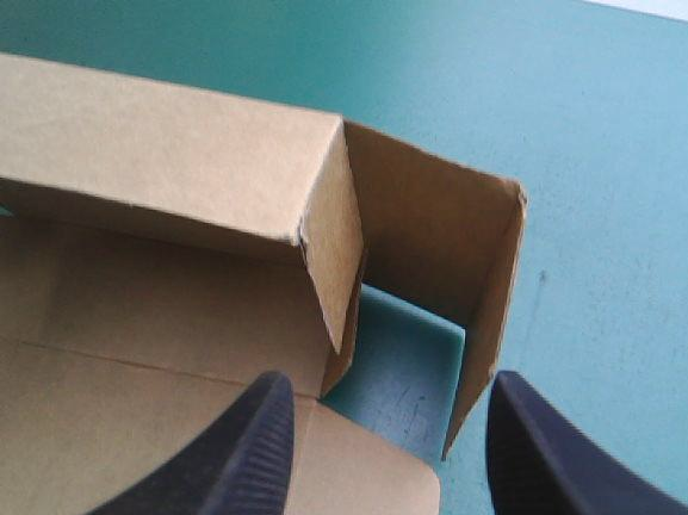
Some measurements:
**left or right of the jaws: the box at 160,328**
left

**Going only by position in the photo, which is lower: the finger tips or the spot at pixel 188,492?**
the spot at pixel 188,492

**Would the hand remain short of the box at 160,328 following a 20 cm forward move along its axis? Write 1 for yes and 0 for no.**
1

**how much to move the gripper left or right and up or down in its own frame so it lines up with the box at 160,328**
left: 17.2 cm, down: 13.9 cm

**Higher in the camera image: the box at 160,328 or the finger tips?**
the box at 160,328

